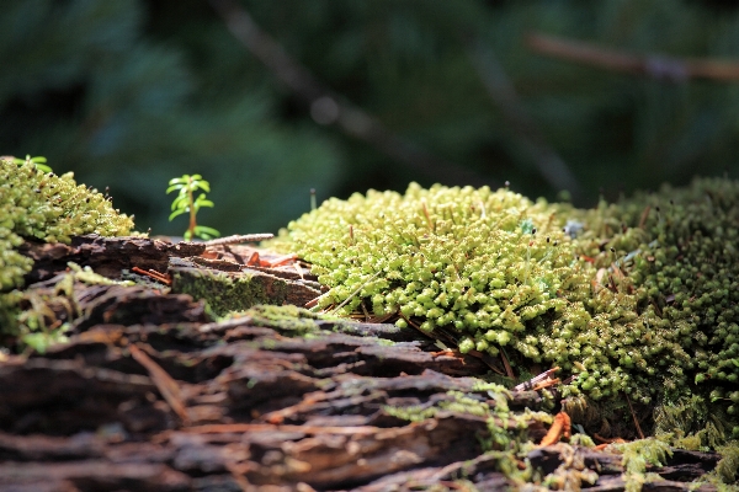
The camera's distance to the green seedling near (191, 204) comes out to 0.311 m.
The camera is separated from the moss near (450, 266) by 0.277 m.
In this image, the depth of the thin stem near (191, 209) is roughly 0.312 m.
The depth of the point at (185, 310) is 0.244 m.
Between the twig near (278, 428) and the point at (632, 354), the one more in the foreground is the twig near (278, 428).
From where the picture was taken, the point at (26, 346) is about 0.230 m away.
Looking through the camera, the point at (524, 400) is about 0.259 m away.
